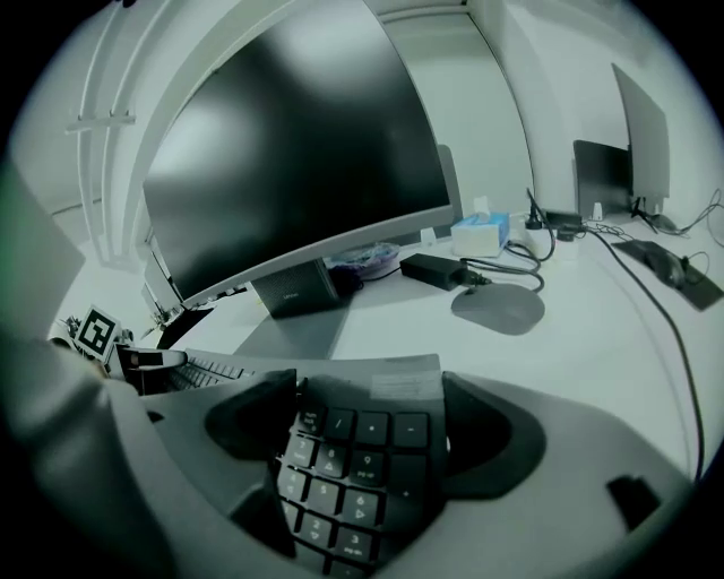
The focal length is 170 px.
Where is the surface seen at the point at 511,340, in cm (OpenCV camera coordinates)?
(14.9, 5.3, 13.9)

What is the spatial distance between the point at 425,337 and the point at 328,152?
0.720ft

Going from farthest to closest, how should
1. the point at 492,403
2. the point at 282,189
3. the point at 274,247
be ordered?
the point at 274,247 > the point at 282,189 > the point at 492,403

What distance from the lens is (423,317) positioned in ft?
0.72

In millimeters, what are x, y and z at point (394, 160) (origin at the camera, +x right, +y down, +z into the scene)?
(25, -113, 128)

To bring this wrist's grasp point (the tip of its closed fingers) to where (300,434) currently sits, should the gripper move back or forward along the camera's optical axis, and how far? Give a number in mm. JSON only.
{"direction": "back", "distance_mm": 30}

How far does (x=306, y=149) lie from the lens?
134mm

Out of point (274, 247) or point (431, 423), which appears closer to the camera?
point (431, 423)

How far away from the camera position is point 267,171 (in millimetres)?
148

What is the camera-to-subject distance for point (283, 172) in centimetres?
14.7

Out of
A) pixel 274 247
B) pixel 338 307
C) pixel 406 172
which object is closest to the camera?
pixel 406 172

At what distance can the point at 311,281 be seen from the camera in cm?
28.3

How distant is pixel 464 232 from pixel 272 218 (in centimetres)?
33.9

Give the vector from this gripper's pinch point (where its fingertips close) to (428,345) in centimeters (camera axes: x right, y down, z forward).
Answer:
(7.6, 1.0, 7.1)

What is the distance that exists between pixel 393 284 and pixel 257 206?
0.838 feet

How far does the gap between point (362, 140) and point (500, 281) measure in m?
0.26

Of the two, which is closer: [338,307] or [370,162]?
[370,162]

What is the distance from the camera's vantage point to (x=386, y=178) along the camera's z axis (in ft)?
0.45

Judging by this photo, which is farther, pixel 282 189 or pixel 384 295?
pixel 384 295

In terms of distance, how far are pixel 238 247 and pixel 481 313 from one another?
316mm

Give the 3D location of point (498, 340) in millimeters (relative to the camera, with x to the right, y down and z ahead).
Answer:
(137, 54, 147)

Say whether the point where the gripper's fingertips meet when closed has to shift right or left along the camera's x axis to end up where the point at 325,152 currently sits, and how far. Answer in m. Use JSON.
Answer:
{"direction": "left", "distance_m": 0.031}

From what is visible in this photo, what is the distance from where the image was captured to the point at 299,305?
31.4cm

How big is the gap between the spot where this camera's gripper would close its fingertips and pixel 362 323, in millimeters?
141

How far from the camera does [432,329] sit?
0.642 ft

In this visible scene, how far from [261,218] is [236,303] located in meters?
0.63

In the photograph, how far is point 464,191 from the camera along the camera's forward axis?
0.38 meters
